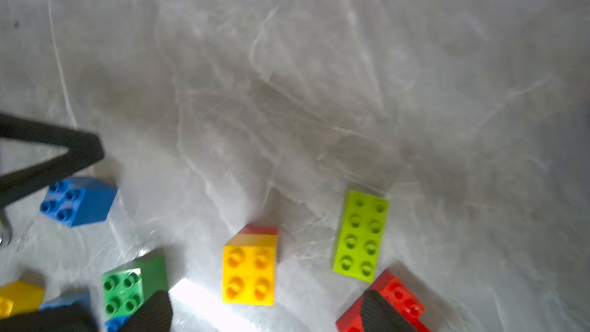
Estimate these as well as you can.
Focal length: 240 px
Compare the yellow brick near column 249, row 250 and the green square brick near column 131, row 283: which one is farther from the gripper's fingertips? Answer: green square brick
Which object is closer to the gripper's fingertips, the long lime-green studded plastic brick near column 364, row 216 or the blue square brick near column 78, row 199? Answer: long lime-green studded plastic brick
